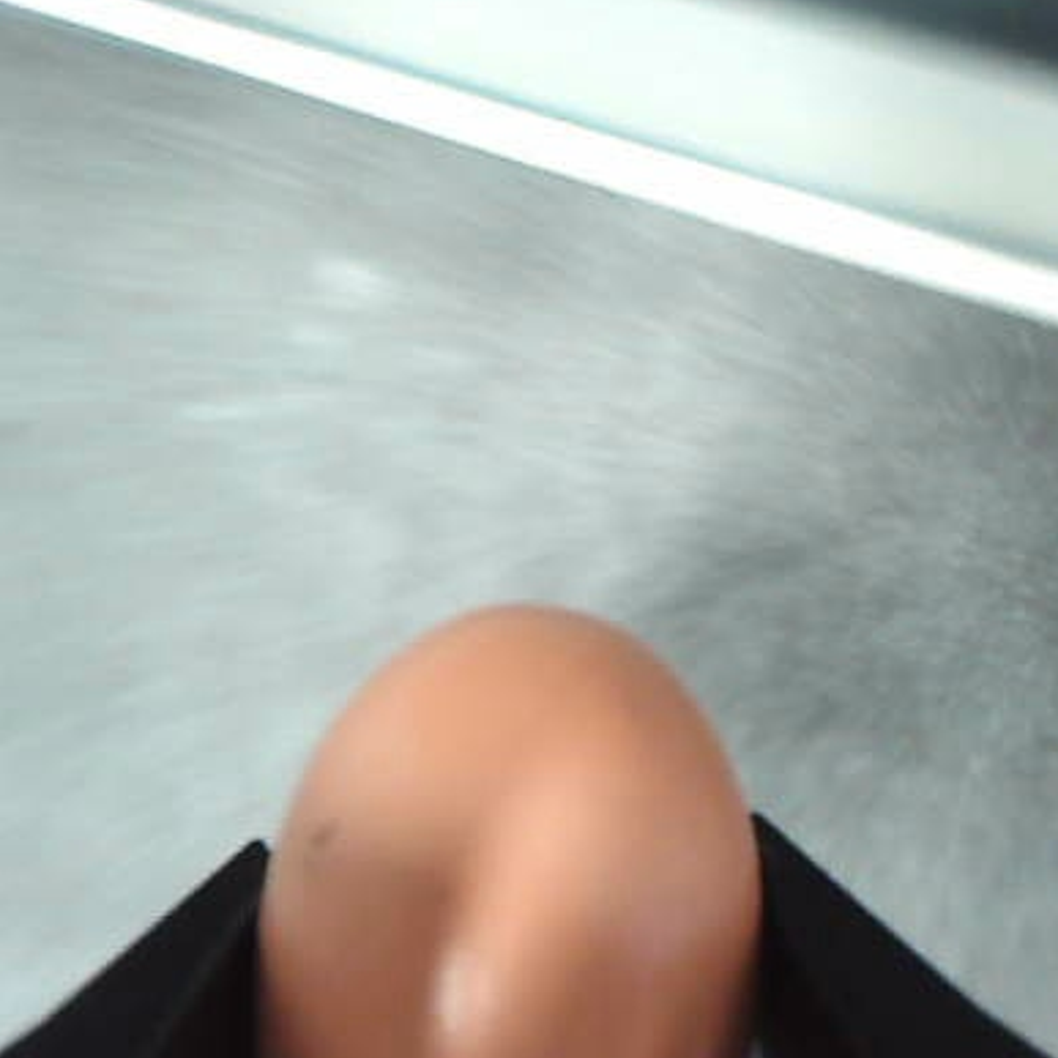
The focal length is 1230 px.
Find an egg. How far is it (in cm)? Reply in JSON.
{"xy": [512, 903], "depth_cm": 8.7}
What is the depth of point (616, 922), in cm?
8.8
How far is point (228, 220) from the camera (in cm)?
20.7
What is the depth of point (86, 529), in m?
0.205
